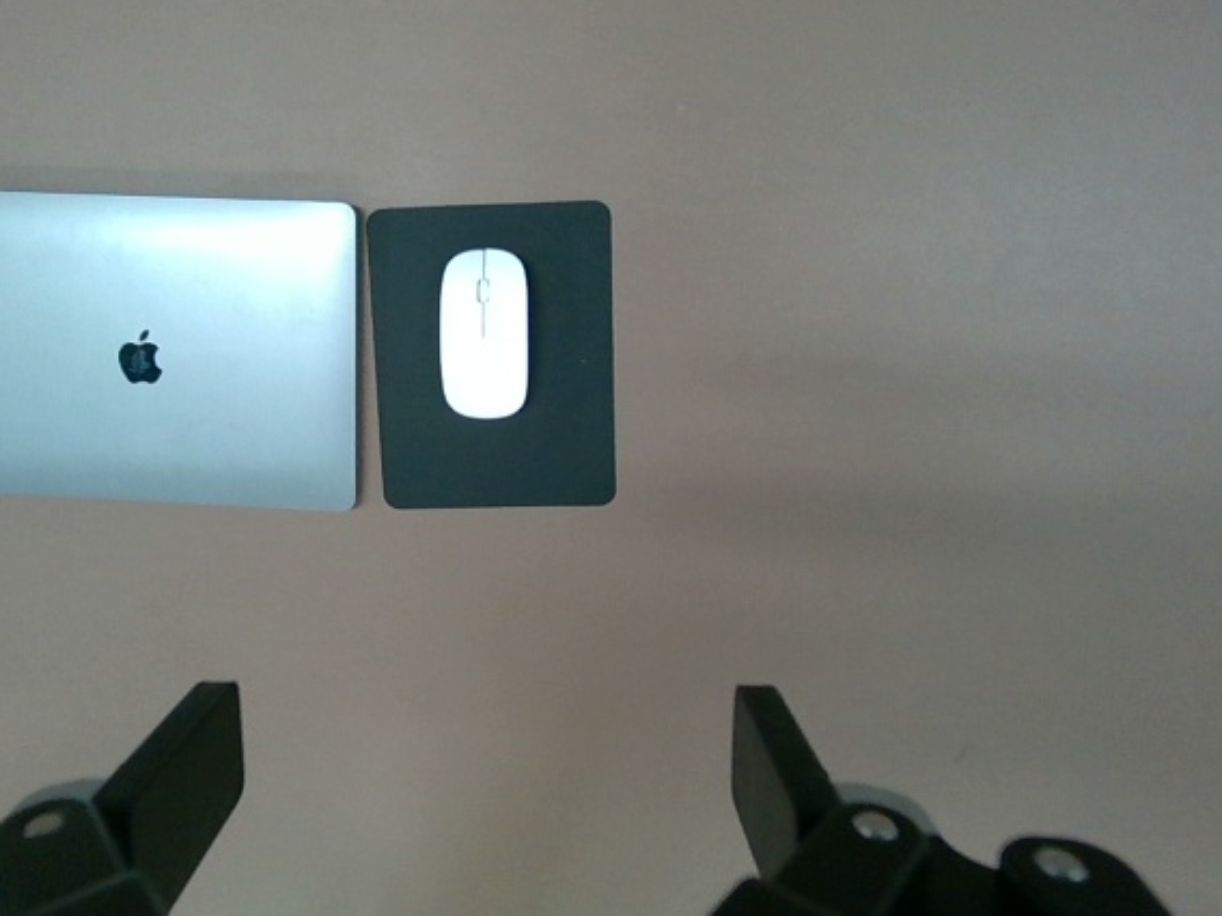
What's the minimum gripper opening that fits around the mouse seen at (485,279) in mm? Roughly is fine.
I'd estimate 58 mm.
how long the mouse seen at (485,279) in real life
(Unit: mm) Roughly is fine.
114 mm.
From the camera, how far is the mouse seen at (485,279) in mm? Roughly is fine.
553 mm.
